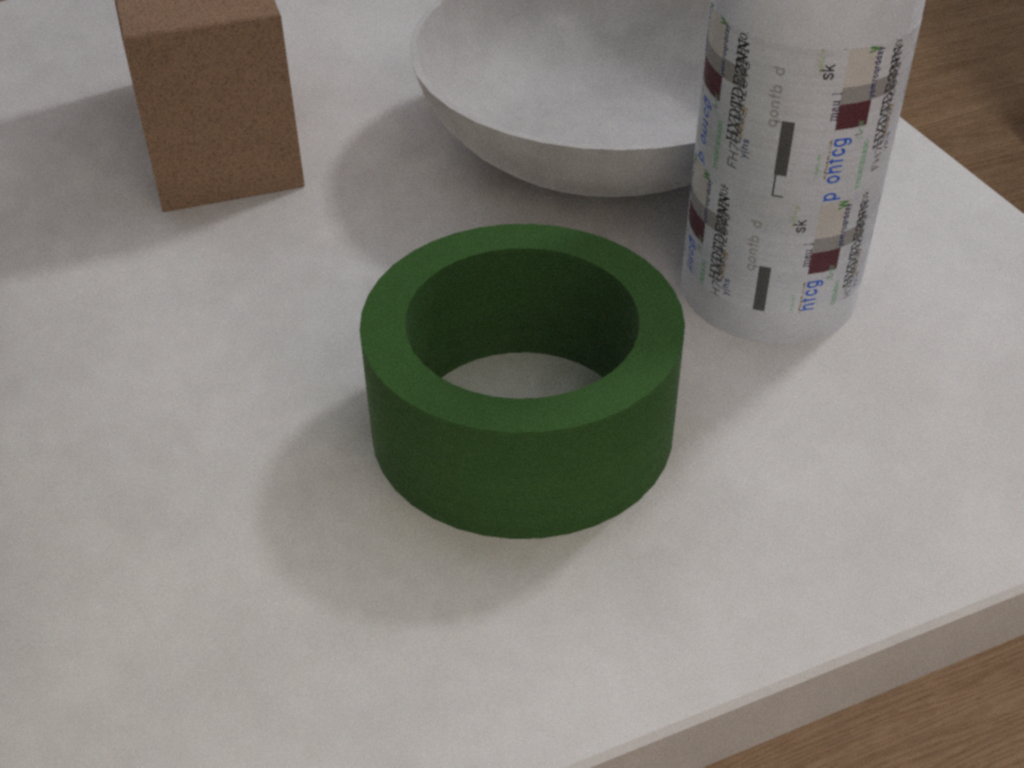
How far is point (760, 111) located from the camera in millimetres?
414

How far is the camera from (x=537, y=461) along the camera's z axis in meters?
0.381

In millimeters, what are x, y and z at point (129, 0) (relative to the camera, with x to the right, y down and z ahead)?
(-153, -153, 508)

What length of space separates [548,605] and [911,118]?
1.936m

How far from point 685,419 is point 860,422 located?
0.061 meters

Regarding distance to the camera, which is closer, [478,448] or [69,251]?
[478,448]

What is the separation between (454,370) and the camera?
465 millimetres

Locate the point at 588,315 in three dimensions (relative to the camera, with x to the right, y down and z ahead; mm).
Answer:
(27, -24, 449)

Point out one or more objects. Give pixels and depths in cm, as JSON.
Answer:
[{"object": "box", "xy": [212, 98], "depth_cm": 51.2}, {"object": "bowl", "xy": [569, 88], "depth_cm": 60.5}]

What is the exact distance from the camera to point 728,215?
1.467ft

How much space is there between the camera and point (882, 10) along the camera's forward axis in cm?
38.7

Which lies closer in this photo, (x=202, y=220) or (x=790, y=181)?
(x=790, y=181)

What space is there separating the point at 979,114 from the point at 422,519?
6.482 feet

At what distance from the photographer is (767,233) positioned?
1.452 feet

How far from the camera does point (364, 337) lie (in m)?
0.405

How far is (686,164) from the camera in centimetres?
49.4

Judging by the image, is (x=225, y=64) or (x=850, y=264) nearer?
(x=850, y=264)

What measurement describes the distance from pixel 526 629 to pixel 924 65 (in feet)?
6.960
